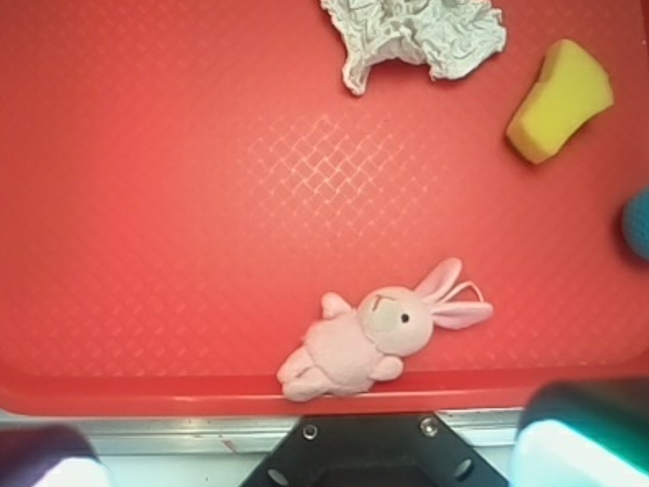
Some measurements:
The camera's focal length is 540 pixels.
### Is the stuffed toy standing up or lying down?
The stuffed toy is lying down.

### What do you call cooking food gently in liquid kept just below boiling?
Simmering

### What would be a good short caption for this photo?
Pink bunny and odds and ends on a red tray

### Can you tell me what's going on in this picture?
A pink plush bunny, a yellow sponge-like piece, a crumpled whitish item and part of a round blue object sit on a red tray, with parts of a gripper visible at the bottom edge.

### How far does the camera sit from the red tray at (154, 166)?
28.5 cm.

